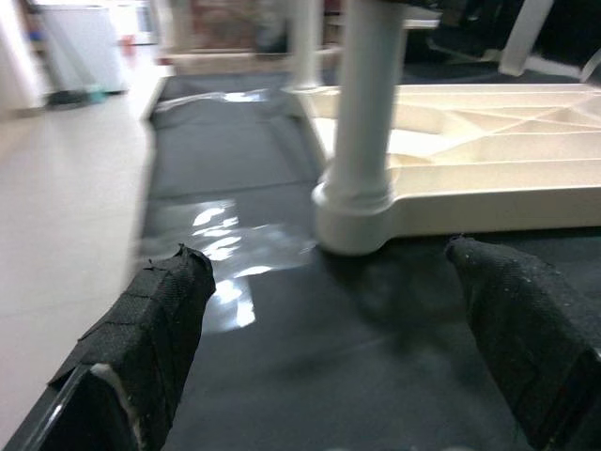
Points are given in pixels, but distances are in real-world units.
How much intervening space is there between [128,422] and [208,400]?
0.13 meters

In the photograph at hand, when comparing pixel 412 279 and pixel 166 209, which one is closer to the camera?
pixel 412 279

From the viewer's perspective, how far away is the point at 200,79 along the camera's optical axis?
785 mm

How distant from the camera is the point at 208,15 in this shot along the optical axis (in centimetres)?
105.7

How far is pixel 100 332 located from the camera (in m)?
0.07

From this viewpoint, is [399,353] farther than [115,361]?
Yes

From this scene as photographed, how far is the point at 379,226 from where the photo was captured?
0.26 meters

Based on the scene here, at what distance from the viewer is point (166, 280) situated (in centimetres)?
7.9

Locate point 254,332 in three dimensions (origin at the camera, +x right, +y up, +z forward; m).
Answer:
(-0.025, -0.061, 0.217)

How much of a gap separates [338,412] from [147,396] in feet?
0.42

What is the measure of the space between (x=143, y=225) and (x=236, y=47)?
37.66 inches

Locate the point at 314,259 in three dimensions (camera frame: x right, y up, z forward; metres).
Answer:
(0.011, -0.026, 0.274)

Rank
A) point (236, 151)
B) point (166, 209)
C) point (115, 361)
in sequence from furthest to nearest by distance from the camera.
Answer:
point (236, 151) > point (166, 209) > point (115, 361)

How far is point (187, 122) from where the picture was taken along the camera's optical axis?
537mm

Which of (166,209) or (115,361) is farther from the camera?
(166,209)

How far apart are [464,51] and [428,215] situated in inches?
4.61

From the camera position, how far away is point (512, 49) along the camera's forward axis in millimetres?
181

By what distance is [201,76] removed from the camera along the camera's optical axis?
80.4 centimetres

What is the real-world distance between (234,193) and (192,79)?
0.53 meters

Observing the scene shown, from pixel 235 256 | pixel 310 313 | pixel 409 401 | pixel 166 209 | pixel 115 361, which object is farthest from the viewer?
pixel 166 209

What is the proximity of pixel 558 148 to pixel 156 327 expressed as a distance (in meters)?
0.44

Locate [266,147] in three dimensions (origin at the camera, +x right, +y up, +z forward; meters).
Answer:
(-0.040, 0.094, 0.461)

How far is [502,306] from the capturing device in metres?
0.08
